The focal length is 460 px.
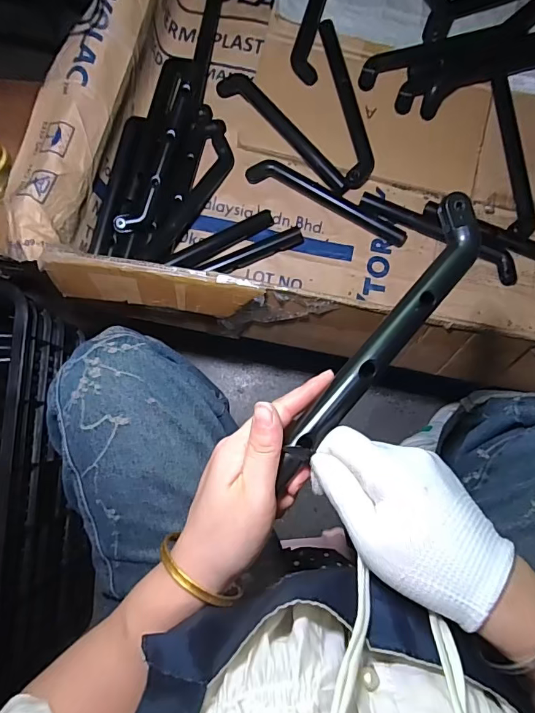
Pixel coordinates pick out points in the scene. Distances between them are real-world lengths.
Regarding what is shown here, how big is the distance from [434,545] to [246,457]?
116mm

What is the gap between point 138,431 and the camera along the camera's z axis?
0.425 m

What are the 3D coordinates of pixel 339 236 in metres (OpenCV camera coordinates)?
(0.105, -0.174, 0.663)

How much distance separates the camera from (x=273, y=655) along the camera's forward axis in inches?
8.68

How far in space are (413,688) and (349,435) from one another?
5.28 inches

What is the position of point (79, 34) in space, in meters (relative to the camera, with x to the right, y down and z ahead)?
(-0.227, -0.389, 0.551)

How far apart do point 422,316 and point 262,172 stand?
0.426 m

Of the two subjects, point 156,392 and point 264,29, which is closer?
point 156,392

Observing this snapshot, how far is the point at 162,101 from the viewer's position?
2.119ft

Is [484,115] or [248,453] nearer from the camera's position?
[248,453]

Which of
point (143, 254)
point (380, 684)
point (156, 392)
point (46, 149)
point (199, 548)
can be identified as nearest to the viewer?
point (380, 684)

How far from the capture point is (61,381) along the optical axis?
435 mm

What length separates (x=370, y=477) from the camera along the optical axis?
26.9 cm

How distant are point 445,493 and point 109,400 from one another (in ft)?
0.972

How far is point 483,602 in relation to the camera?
23.9 centimetres

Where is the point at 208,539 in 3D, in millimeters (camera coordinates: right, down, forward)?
(-35, 108, 270)

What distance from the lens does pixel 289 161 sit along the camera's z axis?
67.1 centimetres

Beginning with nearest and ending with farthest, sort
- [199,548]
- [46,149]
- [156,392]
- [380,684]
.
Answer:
[380,684]
[199,548]
[156,392]
[46,149]

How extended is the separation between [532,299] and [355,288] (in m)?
0.252

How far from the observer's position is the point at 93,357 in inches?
17.01

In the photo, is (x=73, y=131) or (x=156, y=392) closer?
(x=156, y=392)

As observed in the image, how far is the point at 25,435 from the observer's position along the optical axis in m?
0.577

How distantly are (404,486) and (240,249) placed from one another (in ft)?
1.518
